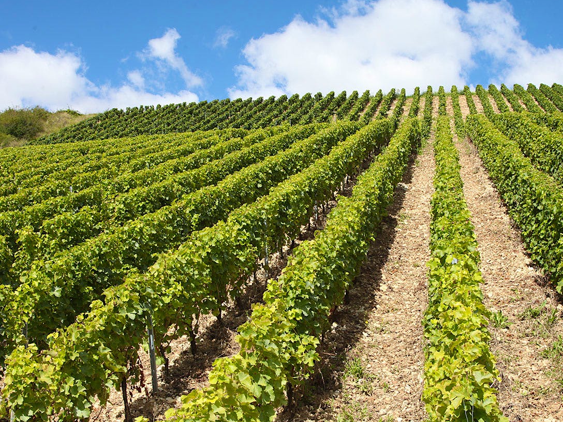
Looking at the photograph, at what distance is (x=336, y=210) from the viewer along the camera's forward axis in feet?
38.6

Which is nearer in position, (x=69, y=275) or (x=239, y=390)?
(x=239, y=390)

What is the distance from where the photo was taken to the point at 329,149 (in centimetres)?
2651

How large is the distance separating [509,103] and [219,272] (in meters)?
52.1

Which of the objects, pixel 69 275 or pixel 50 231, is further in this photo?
pixel 50 231

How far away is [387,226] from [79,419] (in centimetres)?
1056

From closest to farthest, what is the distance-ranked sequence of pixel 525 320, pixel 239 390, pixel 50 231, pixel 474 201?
pixel 239 390
pixel 525 320
pixel 50 231
pixel 474 201

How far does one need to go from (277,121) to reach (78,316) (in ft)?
165

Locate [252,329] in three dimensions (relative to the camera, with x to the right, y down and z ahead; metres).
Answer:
(-0.35, 1.48, 6.16)

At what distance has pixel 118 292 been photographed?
24.1ft

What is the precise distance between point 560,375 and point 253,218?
666 centimetres

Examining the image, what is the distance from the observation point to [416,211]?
16644mm

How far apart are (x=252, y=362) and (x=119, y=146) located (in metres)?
34.7

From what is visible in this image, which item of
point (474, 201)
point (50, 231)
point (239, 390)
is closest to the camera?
point (239, 390)

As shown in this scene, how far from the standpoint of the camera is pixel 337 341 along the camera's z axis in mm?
8707

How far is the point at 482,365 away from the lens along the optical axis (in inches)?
212

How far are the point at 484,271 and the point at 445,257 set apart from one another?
2.87m

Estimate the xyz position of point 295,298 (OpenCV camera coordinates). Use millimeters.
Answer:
(223, 1327, 7498)

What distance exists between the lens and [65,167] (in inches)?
1079

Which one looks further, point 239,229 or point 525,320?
point 239,229

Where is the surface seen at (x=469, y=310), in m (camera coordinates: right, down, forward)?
(2.44, 1.28, 6.22)

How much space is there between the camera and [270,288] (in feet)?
23.6

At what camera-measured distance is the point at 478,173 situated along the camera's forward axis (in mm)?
21564
